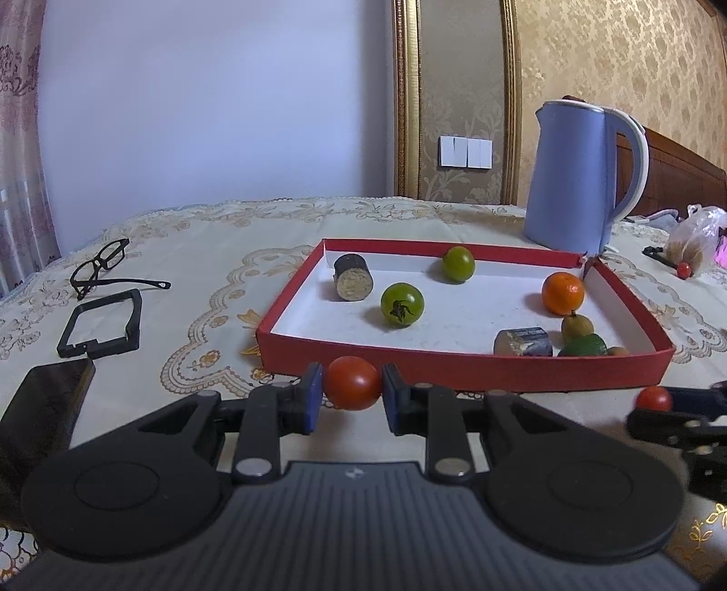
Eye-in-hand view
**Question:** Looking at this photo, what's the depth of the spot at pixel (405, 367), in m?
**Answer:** 0.198 metres

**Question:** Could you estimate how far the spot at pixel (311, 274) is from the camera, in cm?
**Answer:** 32.9 centimetres

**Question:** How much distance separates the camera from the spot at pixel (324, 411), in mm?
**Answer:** 194 millimetres

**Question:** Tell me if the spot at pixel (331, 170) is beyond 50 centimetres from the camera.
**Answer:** yes

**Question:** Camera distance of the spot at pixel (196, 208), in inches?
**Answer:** 27.3 inches

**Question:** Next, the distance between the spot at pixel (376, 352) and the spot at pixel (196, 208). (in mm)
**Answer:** 657 millimetres

